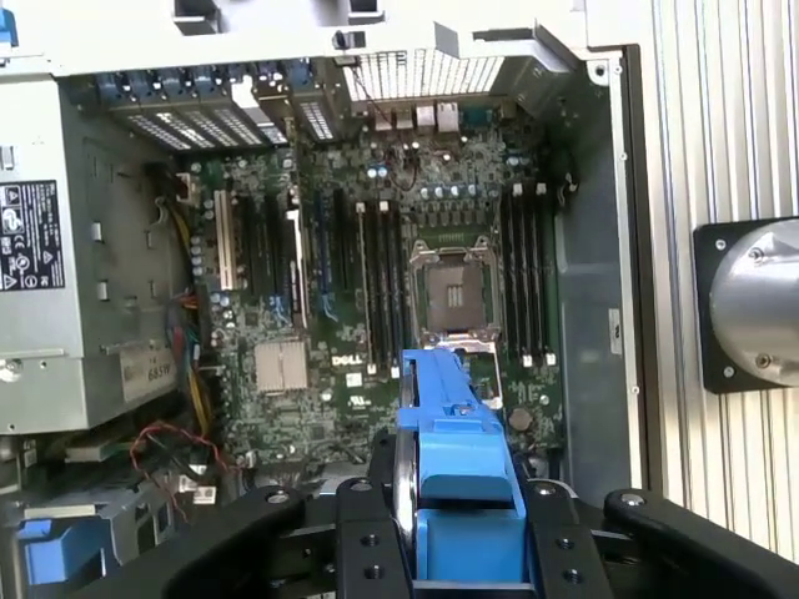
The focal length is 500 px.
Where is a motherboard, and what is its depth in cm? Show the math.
Position in the image: (353, 252)
Edge pixels: (197, 294), (555, 279)
Size in pixels = sqrt((555 - 197)^2 + (294 - 279)^2) = 358 px
Physical size ≈ 32.0 cm
Depth = focal length * physical size / size in pixels = 500 * 32.0 / 358 = 44.7 cm
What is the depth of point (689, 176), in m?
0.464
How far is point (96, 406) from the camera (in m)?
0.310
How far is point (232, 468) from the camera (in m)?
0.450
